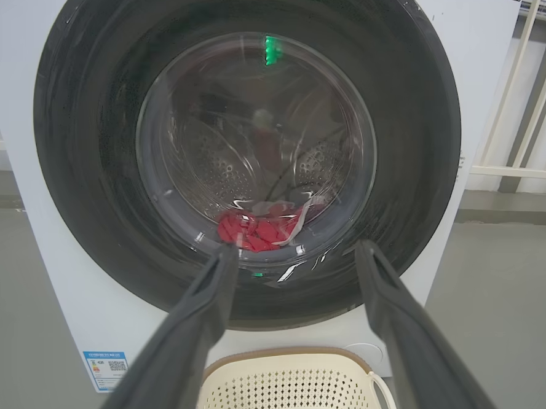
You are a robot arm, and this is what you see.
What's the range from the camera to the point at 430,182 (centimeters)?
~35.5 cm

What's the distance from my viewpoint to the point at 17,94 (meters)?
~0.356 m

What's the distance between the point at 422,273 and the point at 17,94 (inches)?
~23.5 in

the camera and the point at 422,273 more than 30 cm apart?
Yes

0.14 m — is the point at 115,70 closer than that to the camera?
No

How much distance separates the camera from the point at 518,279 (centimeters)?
~92.6 cm

